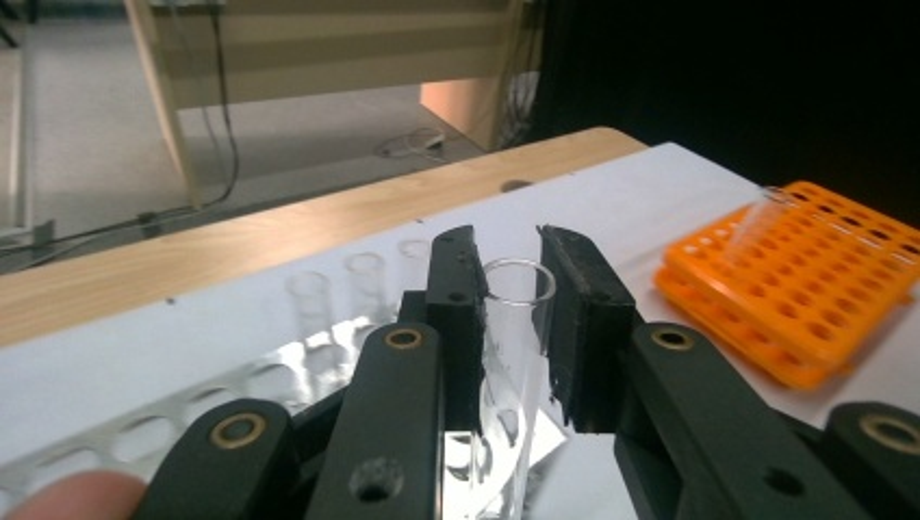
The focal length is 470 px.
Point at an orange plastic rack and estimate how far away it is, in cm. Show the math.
Pixel: (790, 280)
Edges: (730, 215), (873, 327)
Apparent span = sqrt((873 - 730)^2 + (327 - 215)^2) = 182 px
True span: about 12.5 cm
Depth = focal length * true span / apparent span = 470 * 12.5 / 182 = 32.3 cm
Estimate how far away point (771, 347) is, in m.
0.32
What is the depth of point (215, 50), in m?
1.27
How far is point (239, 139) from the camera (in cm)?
190.4
